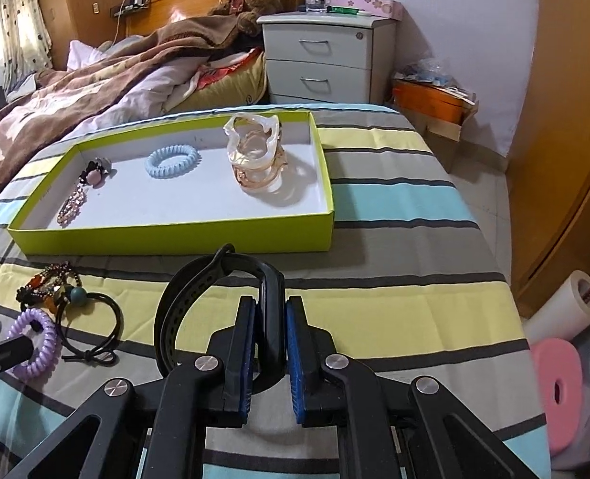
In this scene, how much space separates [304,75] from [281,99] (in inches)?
5.90

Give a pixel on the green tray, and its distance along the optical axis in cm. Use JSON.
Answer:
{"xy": [174, 239], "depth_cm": 17.6}

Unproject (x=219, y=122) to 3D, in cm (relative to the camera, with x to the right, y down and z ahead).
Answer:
(-7.4, -11.8, 27.3)

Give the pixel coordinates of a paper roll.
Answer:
[566, 308]

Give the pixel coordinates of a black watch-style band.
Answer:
(217,289)

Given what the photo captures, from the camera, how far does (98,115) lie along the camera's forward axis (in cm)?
57.1

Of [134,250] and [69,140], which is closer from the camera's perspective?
[134,250]

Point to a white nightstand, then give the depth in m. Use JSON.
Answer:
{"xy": [327, 55], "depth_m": 0.819}

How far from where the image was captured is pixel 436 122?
3.208ft

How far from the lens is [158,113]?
0.682m

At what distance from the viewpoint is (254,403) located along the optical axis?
0.128m

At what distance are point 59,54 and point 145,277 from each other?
2.693 meters

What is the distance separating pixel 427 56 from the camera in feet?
3.311

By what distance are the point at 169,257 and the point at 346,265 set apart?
0.120 metres

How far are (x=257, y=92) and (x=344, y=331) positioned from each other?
102.6 cm

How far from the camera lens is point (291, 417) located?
123mm

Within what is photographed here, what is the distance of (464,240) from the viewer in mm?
195

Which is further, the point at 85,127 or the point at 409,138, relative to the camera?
the point at 85,127

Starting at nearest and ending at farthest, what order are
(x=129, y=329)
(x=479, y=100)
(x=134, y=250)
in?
(x=129, y=329), (x=134, y=250), (x=479, y=100)

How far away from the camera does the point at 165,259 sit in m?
0.190

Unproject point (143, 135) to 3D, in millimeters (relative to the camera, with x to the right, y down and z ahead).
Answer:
(-161, -113, 273)
